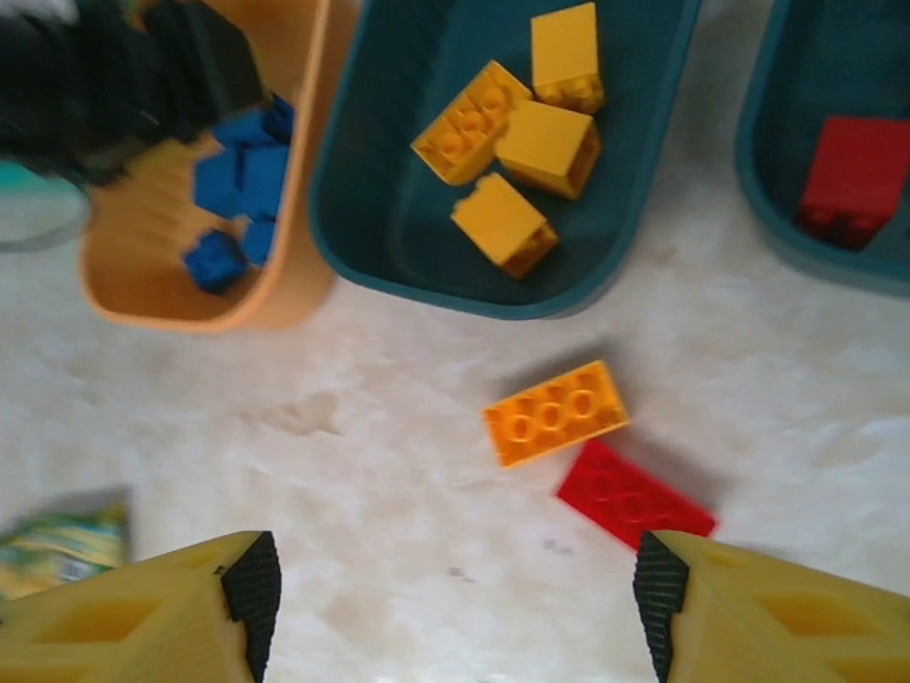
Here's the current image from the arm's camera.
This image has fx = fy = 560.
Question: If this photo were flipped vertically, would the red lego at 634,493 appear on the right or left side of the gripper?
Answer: Right

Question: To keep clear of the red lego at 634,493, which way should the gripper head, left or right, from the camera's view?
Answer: Left

